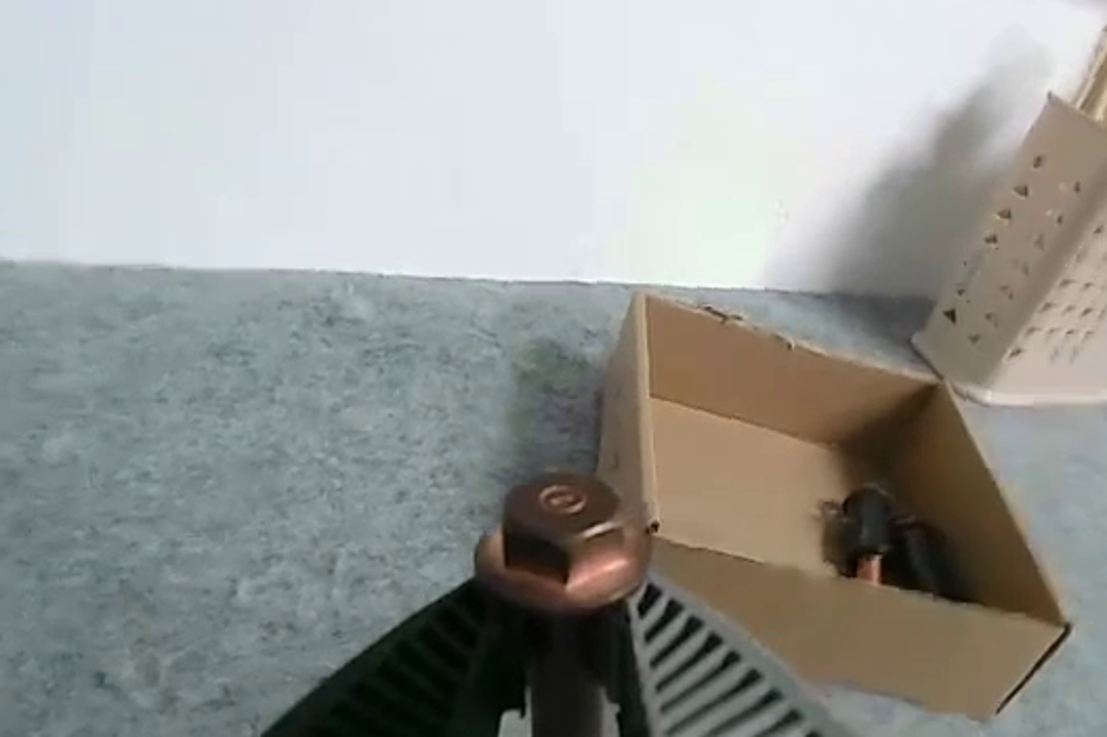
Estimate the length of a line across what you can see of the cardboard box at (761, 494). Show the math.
Actual size ≈ 16.7 cm
Endpoints: (601, 445), (1051, 584)
Size in the image = √((1051 − 601)² + (584 − 445)²) = 471 px
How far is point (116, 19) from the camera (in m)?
0.346
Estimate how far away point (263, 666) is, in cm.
27.1
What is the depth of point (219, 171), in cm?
39.5
